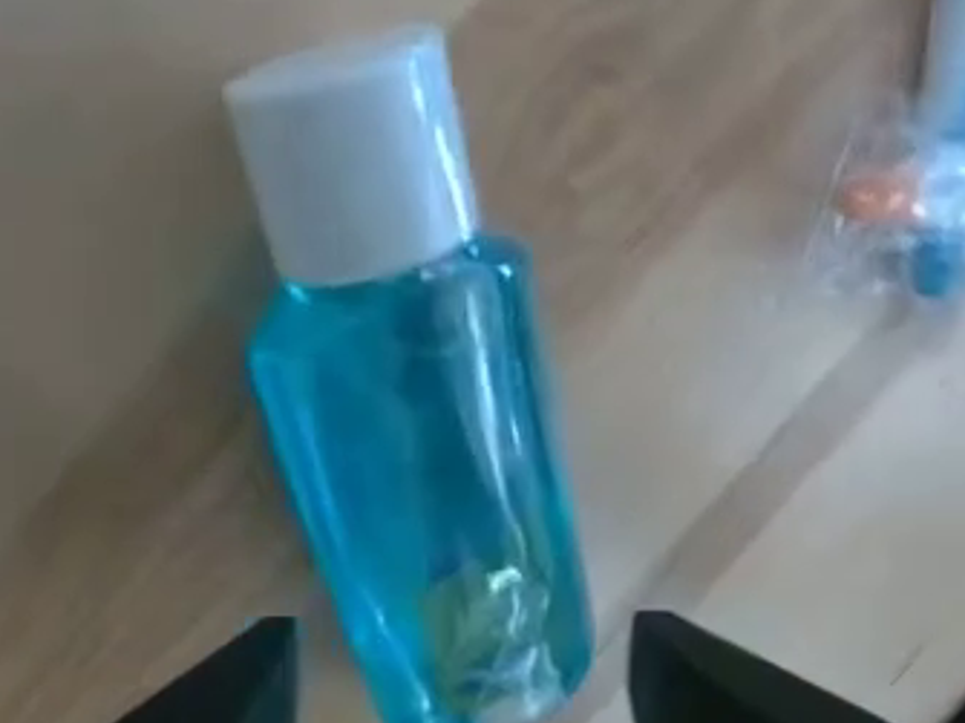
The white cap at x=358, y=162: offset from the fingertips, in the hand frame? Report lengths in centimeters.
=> 1.3 centimetres to the left, 5.3 centimetres up, 0.1 centimetres forward.
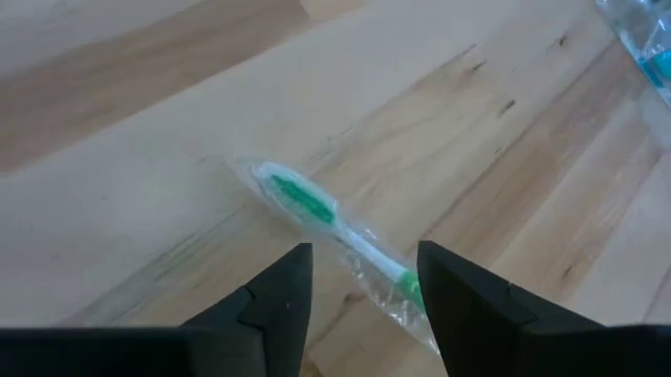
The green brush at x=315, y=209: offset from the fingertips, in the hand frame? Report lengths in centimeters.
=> 1.9 centimetres to the left, 0.6 centimetres up, 1.9 centimetres forward.
